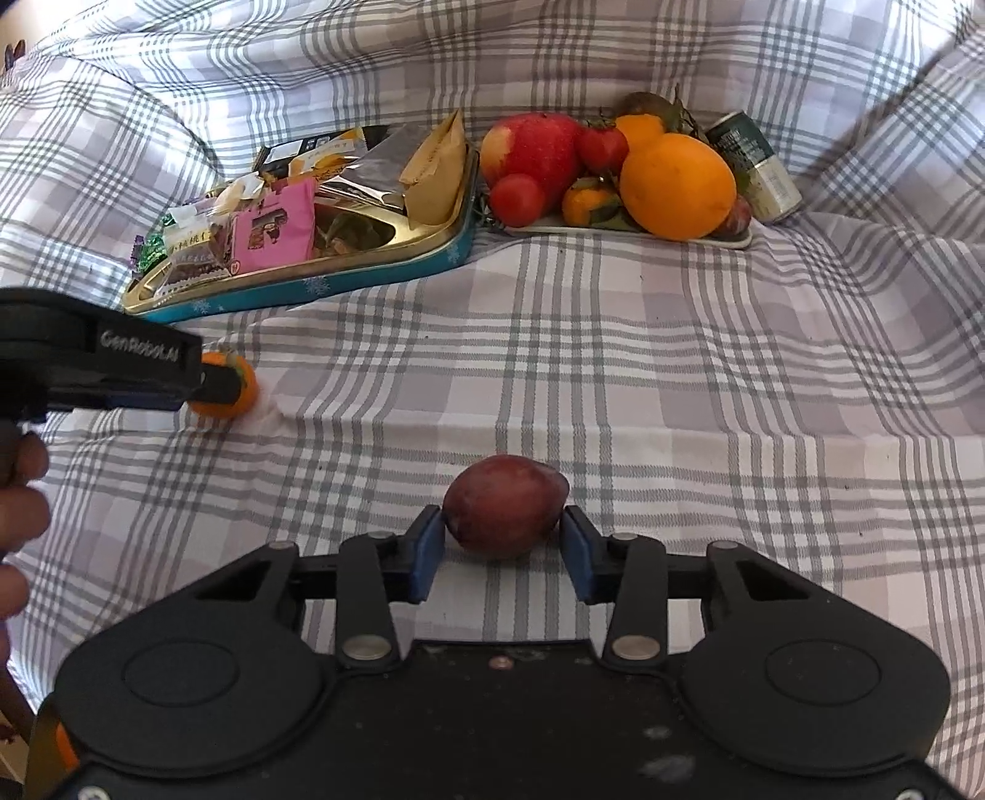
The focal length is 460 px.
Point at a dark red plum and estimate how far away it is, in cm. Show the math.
Position in the image: (502, 504)
Endpoints: (449, 486), (554, 526)
Span in pixels = √((554 − 449)² + (526 − 486)²) = 112 px
Actual span ≈ 3.3 cm
Depth = focal length × actual span ÷ span in pixels = 460 × 3.3 ÷ 112 = 13.6 cm
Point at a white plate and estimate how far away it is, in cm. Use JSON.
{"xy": [615, 232], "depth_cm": 27.0}
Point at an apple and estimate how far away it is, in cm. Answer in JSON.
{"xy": [529, 154], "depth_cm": 26.1}
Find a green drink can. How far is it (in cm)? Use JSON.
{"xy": [760, 175], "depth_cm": 29.5}
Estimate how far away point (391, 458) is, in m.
0.196
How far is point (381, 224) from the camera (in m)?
0.262
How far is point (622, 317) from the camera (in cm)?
24.0
